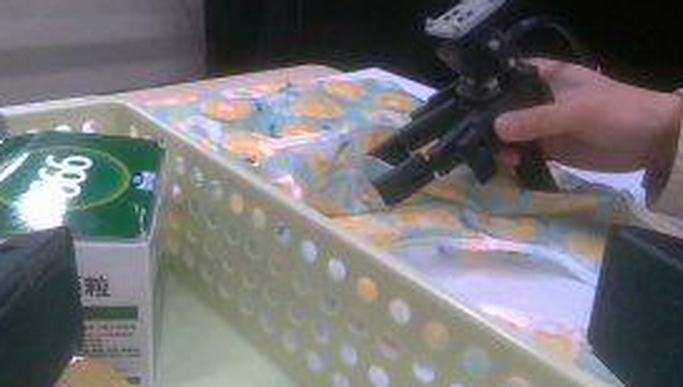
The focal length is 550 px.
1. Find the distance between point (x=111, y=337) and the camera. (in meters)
0.203 m.
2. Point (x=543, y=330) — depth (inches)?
12.4 in.
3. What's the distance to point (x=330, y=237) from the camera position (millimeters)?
207 mm.
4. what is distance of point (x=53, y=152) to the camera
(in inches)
9.1 in.
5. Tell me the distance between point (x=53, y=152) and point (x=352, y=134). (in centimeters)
24.6 cm.
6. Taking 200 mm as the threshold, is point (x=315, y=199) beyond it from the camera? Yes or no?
Yes.
